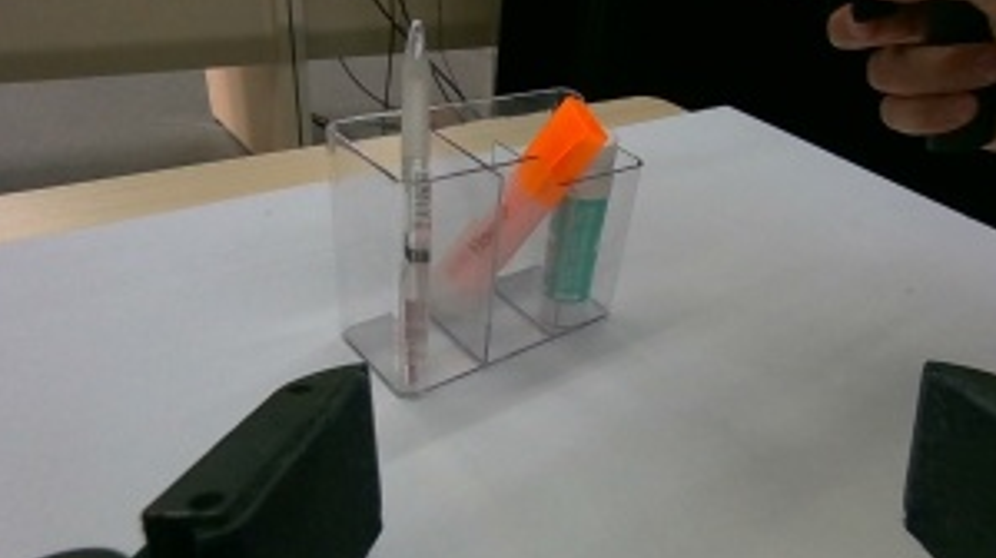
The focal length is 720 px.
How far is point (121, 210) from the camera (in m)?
0.431
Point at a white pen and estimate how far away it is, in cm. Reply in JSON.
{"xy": [413, 287], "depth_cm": 27.7}
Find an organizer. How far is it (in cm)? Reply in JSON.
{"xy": [506, 303], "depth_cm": 31.6}
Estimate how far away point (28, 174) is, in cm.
173.1
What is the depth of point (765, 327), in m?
0.402
